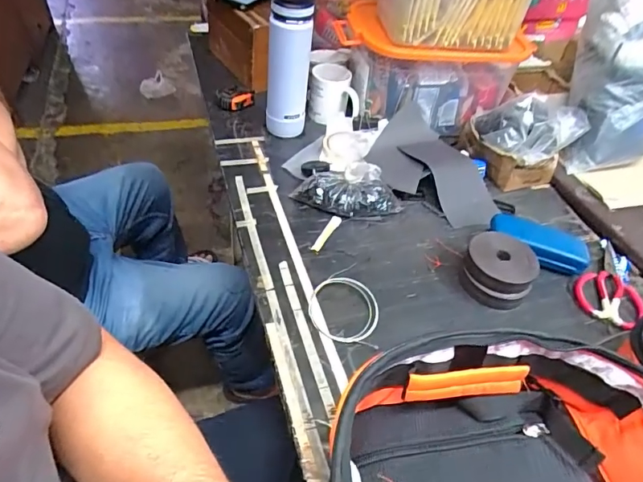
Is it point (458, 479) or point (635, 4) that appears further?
point (635, 4)

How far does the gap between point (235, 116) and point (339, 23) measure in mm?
279

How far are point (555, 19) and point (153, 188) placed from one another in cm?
108.0

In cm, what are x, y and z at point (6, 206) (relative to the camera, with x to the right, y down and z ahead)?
(-38.4, -4.3, 54.5)

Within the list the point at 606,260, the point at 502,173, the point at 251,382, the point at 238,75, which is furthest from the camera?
the point at 251,382

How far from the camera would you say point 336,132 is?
0.867 meters

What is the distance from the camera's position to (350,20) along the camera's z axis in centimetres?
87.8

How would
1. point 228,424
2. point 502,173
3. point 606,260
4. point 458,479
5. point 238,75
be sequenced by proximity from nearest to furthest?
point 458,479
point 228,424
point 606,260
point 502,173
point 238,75

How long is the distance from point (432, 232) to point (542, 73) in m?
0.539

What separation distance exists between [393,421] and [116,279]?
0.593 metres

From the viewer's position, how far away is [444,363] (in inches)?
17.97

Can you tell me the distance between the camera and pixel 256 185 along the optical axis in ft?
2.560

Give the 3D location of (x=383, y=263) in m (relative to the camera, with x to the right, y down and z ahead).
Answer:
(0.093, 0.033, 0.671)

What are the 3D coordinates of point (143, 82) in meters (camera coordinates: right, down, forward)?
(-1.042, -0.929, 2.622)

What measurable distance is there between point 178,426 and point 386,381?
22.4 cm

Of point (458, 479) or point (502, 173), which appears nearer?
point (458, 479)

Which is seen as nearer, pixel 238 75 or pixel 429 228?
pixel 429 228

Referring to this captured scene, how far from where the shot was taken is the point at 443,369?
0.458 m

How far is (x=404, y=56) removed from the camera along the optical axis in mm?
787

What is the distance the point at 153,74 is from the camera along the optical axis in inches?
103.98

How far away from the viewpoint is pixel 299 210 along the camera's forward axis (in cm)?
75.2

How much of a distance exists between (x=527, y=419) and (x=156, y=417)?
0.378 meters

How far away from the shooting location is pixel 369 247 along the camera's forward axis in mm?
687
